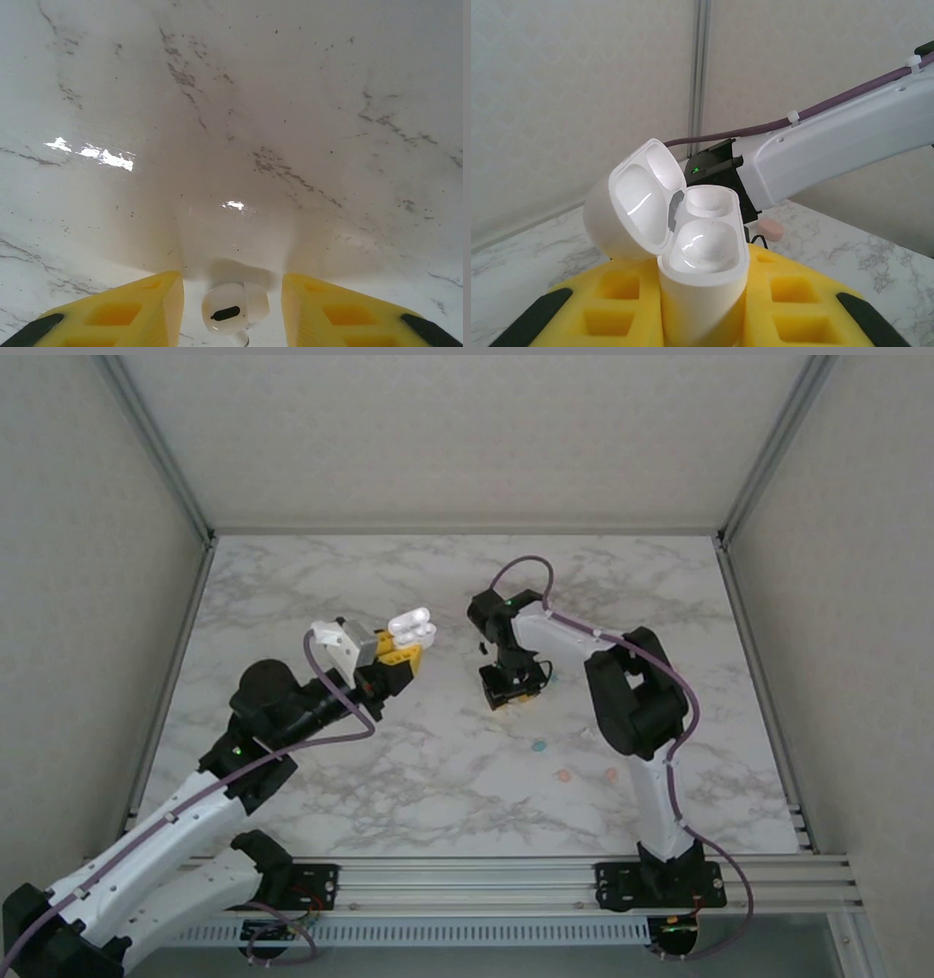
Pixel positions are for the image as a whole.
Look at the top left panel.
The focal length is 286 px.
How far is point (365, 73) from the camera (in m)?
0.07
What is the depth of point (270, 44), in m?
0.06
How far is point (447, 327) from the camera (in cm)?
10.7
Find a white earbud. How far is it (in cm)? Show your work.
Location: (233, 310)
Edges: (218, 333), (251, 282)
Size in the image = sqrt((251 - 218)^2 + (333 - 282)^2) = 61 px
Physical size: about 1.8 cm
Depth = focal length * physical size / size in the image = 286 * 1.8 / 61 = 8.4 cm
